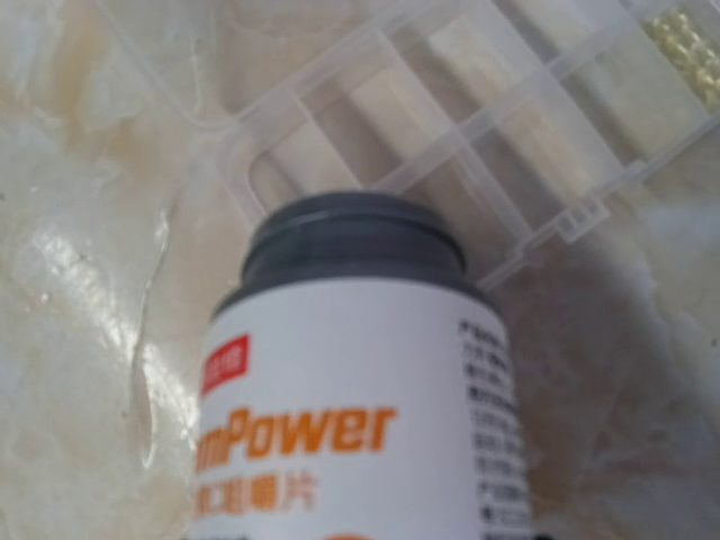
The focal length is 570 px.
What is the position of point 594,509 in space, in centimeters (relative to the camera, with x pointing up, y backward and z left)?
(-6.0, -13.3, -6.1)

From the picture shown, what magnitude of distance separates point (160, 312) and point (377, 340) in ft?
0.33

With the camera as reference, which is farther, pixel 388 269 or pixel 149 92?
pixel 149 92

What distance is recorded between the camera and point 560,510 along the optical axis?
0.13 m

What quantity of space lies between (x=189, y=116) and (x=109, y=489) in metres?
0.11

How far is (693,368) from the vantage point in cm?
13.1

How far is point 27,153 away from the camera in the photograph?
0.17m

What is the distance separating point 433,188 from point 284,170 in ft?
0.13

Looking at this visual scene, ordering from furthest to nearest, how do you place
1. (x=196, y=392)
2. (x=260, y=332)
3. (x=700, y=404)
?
(x=196, y=392)
(x=700, y=404)
(x=260, y=332)

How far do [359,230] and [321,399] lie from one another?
0.03 meters

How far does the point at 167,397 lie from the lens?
6.00 inches

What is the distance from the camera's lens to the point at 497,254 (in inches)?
5.55

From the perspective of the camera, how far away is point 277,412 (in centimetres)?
7.0

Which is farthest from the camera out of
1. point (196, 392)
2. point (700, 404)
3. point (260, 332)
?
point (196, 392)

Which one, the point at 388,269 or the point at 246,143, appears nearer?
the point at 388,269

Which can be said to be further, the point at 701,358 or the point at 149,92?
the point at 149,92

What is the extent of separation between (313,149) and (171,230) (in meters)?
0.04

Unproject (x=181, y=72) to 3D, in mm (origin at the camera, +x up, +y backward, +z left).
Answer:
(58, -158, 50)

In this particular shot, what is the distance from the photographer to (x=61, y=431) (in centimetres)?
15.7

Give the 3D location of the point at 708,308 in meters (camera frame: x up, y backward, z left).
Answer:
(-0.010, -0.131, -0.090)

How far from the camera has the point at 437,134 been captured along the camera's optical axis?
0.14m

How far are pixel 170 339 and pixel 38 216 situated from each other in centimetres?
5.9

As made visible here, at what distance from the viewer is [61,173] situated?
163mm
